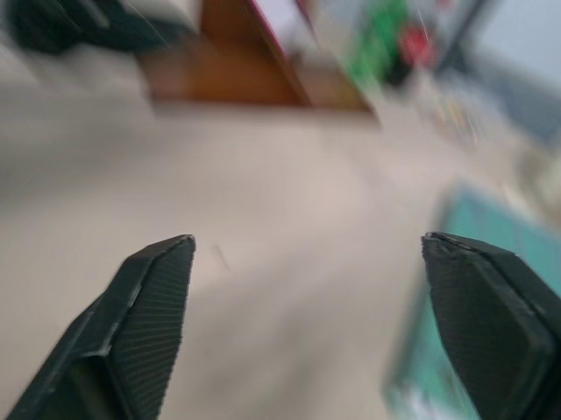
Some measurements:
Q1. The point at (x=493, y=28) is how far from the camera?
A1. It's roughly 81.2 cm from the lens.

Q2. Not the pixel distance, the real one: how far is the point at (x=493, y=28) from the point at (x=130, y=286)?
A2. 103.0 cm or so.

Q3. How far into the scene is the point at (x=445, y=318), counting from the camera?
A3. I'd say 8.6 cm.

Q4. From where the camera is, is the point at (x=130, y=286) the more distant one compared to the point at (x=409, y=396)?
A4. nope

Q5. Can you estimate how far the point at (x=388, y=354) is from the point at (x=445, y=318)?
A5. Straight line: 15.8 cm.

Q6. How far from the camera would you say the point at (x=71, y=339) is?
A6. About 5.9 cm from the camera.

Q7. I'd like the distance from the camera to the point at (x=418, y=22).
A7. 48.3 cm from the camera.

